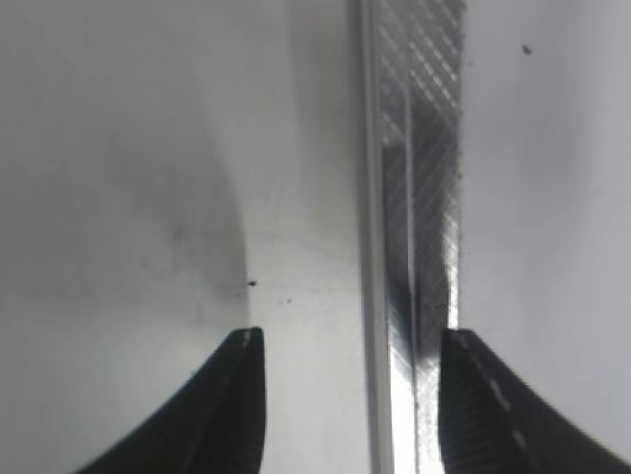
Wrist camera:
Is the point at x=22, y=336 more than 30 centimeters from where the picture was taken? -> no
Check whether the distance from the camera to the point at x=187, y=237 is below 20 centimeters. -> yes
How much distance separates the camera from the point at x=461, y=438? Measure in cm. No need to be exact. -> 10 centimeters
If I'm looking through this camera, how far away is the point at x=609, y=95? Measure in cm. No need to be exact. -> 11 centimeters
Say the depth of the point at x=339, y=164. Measure in cm. No need to be exact. -> 12 centimeters
distance from the point at x=187, y=237 to the point at x=22, y=336? Measure in cm. No need to be exact. -> 4 centimeters
What distance is there between the point at x=465, y=341 and the point at x=609, y=95? Measure in cm. No need to be exact. -> 5 centimeters
Guess how far the point at x=598, y=59 is from the lens. Measure in cm. No need to be exact. -> 11 centimeters
